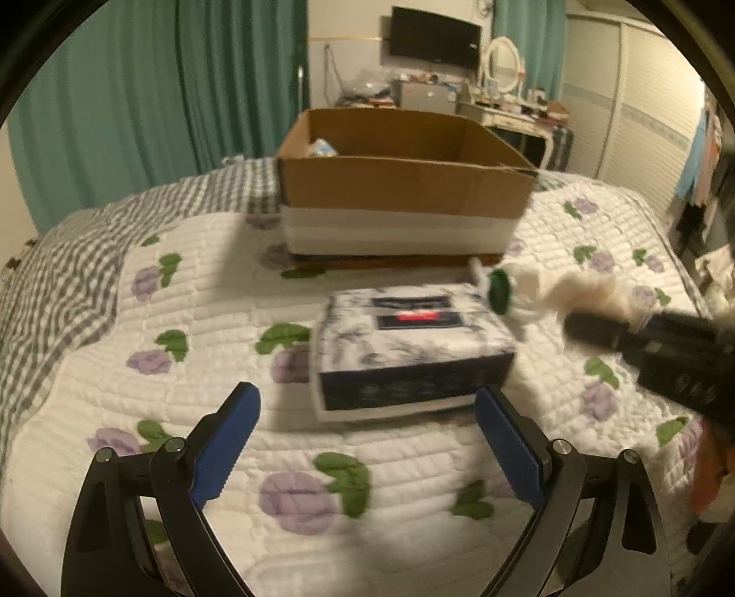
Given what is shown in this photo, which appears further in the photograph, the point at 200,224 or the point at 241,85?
the point at 241,85

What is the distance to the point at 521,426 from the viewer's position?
7.6 centimetres

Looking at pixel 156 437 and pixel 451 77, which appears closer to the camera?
pixel 156 437

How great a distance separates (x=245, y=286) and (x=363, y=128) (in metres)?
0.235

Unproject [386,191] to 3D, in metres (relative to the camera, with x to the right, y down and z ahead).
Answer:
(0.014, -0.082, 0.187)

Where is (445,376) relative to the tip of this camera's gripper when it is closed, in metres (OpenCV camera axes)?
(0.042, 0.001, 0.013)

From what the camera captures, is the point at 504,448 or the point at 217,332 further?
the point at 217,332

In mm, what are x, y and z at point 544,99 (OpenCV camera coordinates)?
(1508, -1765, 1532)

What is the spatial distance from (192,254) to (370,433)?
24.0 centimetres

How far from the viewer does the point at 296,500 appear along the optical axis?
0.135m

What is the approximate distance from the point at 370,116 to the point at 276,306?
25.1 centimetres

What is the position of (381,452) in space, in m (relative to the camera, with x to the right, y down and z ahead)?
(0.010, 0.086, 0.156)

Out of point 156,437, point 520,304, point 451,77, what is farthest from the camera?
point 451,77

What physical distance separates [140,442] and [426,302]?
210mm

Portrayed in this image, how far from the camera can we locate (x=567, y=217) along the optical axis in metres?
0.320

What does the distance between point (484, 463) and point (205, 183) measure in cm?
51.3

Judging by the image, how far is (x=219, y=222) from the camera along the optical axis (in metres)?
0.279

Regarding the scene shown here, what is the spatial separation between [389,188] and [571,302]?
14.0cm

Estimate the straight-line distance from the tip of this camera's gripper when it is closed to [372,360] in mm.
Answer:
12

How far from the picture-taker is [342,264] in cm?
24.5

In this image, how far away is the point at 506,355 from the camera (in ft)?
0.466

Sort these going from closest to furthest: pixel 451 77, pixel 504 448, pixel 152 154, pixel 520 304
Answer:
pixel 504 448, pixel 520 304, pixel 152 154, pixel 451 77

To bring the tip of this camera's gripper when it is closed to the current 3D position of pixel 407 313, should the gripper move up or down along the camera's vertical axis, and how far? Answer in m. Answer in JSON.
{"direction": "up", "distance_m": 0.032}

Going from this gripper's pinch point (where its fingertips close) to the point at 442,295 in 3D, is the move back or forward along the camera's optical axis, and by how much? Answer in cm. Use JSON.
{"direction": "forward", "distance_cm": 4.8}

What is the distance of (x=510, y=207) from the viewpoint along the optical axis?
0.204m

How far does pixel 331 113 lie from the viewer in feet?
0.916

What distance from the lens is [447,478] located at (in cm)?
14.5
